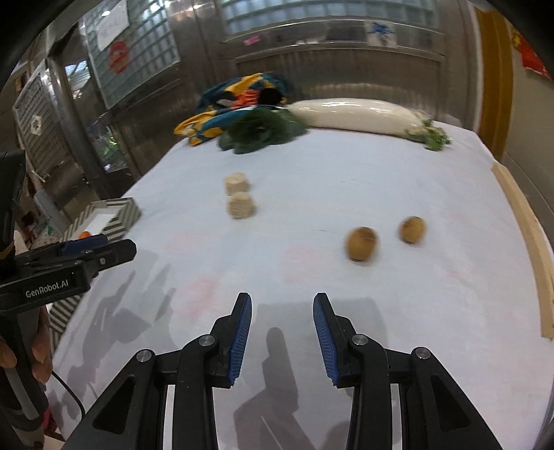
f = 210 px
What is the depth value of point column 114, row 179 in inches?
56.1
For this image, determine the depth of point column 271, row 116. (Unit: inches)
13.6
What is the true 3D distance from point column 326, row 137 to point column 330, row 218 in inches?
9.2
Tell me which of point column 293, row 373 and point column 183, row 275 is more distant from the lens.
point column 183, row 275
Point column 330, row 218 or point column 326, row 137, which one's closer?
point column 330, row 218
